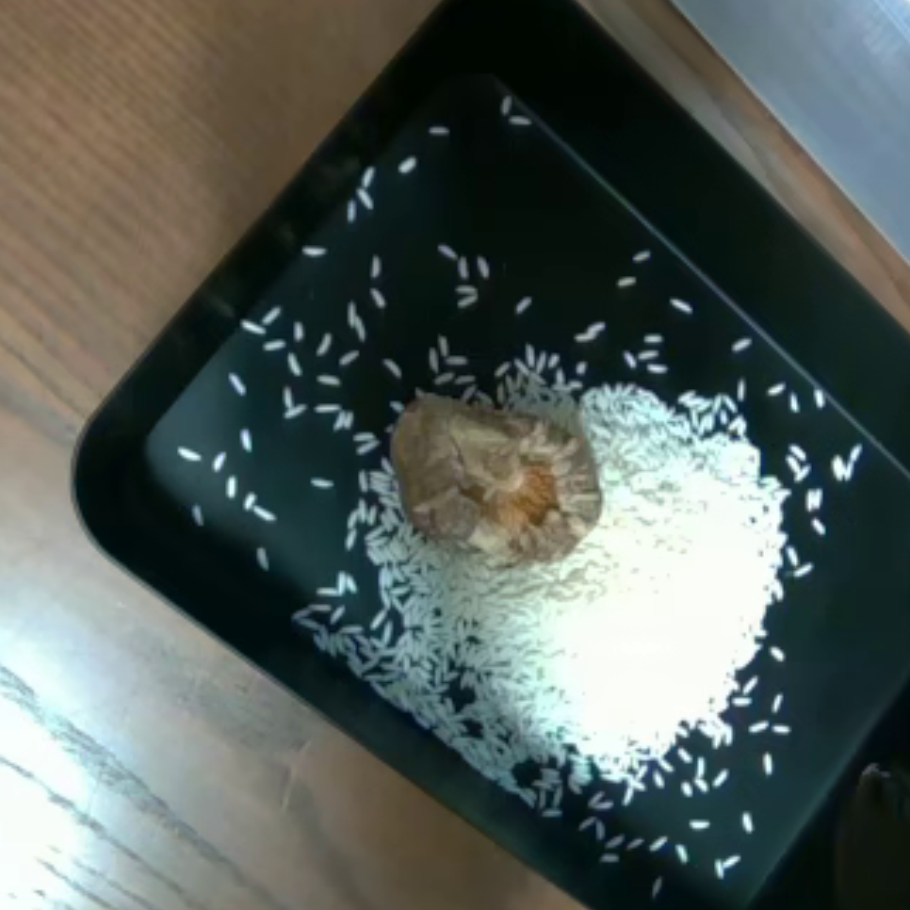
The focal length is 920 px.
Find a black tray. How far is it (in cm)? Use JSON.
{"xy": [558, 190], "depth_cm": 28.2}
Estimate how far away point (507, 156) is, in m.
0.279
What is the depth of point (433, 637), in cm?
27.8
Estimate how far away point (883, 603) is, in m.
0.315
